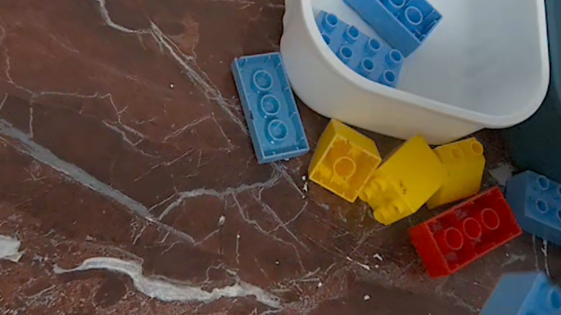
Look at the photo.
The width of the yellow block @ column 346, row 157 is 4 centimetres.
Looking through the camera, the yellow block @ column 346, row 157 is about 33 centimetres away.
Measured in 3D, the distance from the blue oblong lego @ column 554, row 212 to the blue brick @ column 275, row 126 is 19 centimetres.
